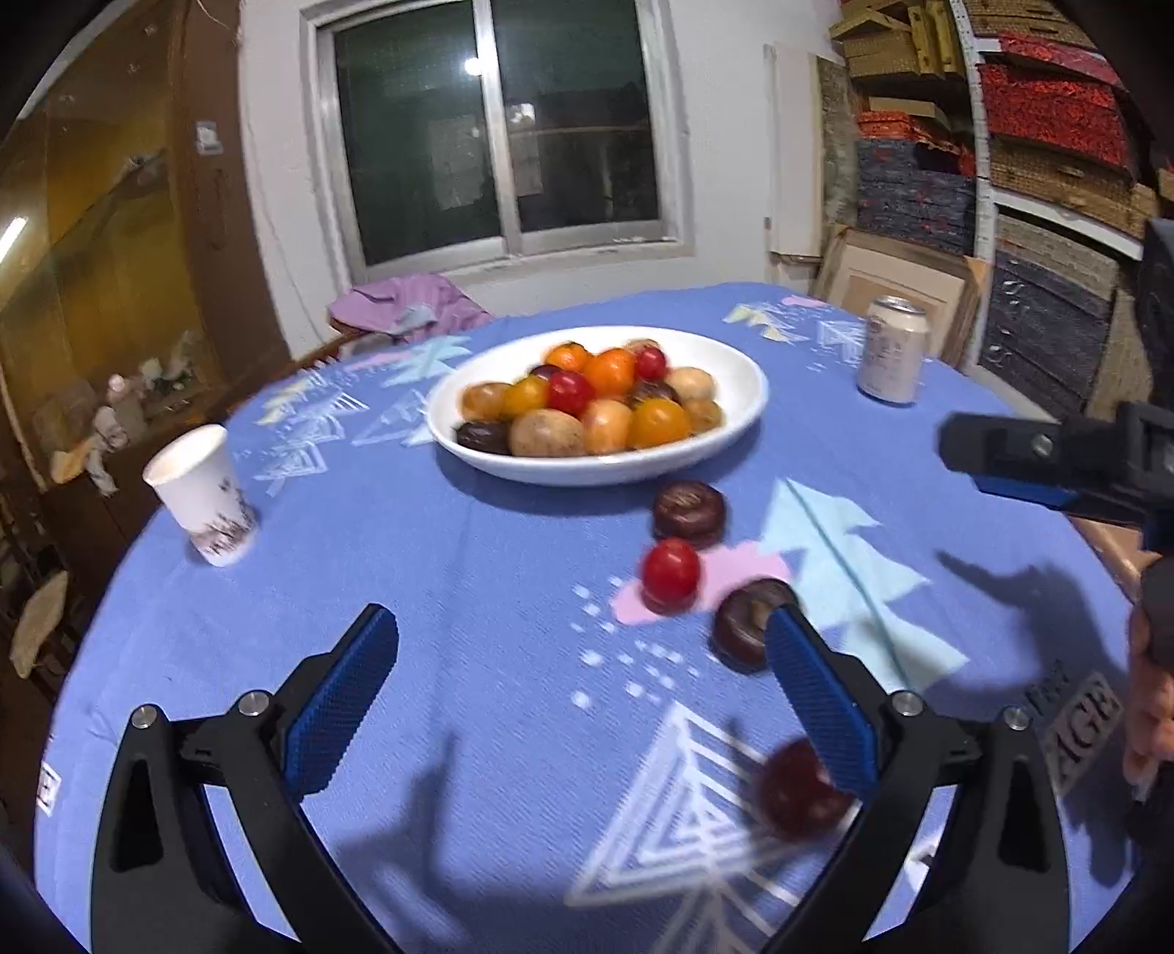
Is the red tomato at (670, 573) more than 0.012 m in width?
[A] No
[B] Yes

[B] Yes

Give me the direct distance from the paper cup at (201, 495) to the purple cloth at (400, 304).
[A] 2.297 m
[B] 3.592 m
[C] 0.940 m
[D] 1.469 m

[C] 0.940 m

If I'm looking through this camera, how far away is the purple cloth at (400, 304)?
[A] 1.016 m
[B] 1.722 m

[A] 1.016 m

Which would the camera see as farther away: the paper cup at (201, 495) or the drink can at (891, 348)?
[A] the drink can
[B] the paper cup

[A] the drink can

